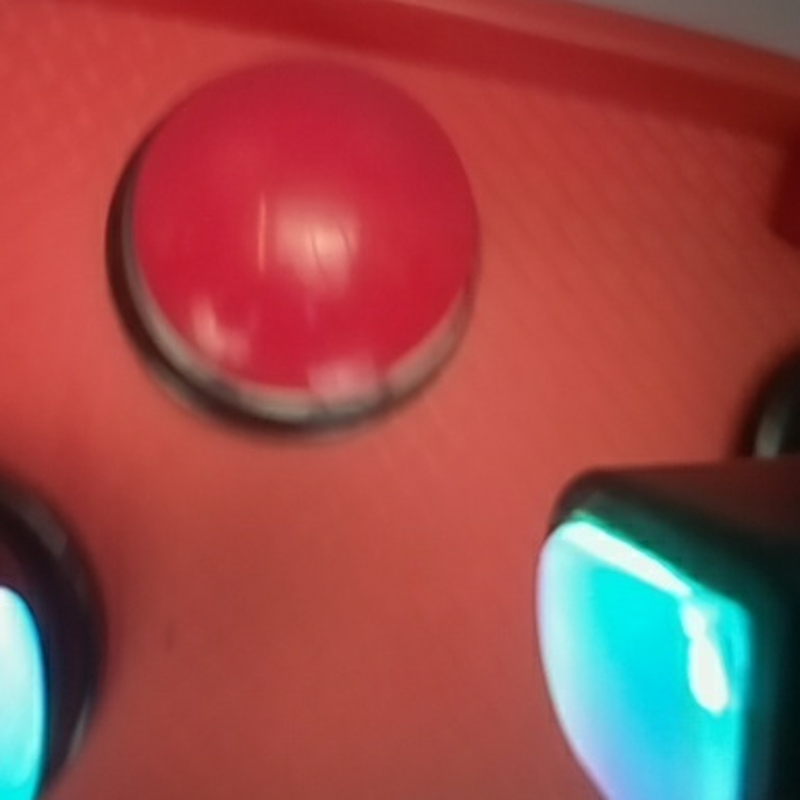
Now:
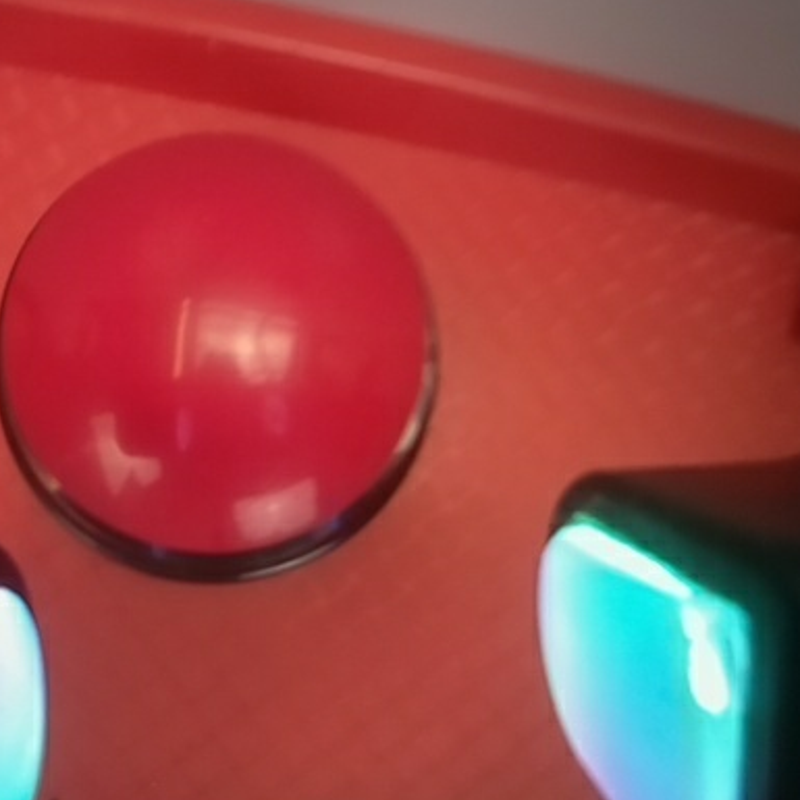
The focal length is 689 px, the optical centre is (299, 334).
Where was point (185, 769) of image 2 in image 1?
[276, 595]
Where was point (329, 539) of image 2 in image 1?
[394, 393]
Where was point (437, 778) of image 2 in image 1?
[481, 596]
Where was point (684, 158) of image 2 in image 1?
[678, 77]
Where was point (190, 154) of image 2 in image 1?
[275, 76]
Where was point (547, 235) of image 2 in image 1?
[561, 146]
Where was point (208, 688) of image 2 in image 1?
[292, 528]
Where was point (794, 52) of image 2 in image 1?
out of view
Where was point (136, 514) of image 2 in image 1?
[249, 368]
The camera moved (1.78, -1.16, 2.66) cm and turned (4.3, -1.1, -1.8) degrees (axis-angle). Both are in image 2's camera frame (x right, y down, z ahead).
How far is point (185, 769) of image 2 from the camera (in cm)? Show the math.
Match in image 1: (276, 595)
Lens distortion: too large to triangulate
Depth by eye: about 13.2 cm
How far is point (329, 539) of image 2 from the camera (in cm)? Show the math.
Match in image 1: (394, 393)
Lens distortion: small
Without the rotation = (394, 393) rotated by (-4.3, 1.1, 1.8) degrees = (406, 449)
Disparity in y = 449 - 539 = -90 px
Pixels from centre = 449 - 334 = 115 px
Depth = (focal length * move down - pixels from centre * move ahead) / disparity = (689 * (-1.16) - 115 * 2.66) / (-90) = (-799.24 - 305.9) / (-90) = -1105.14 / (-90) = 12.3 cm
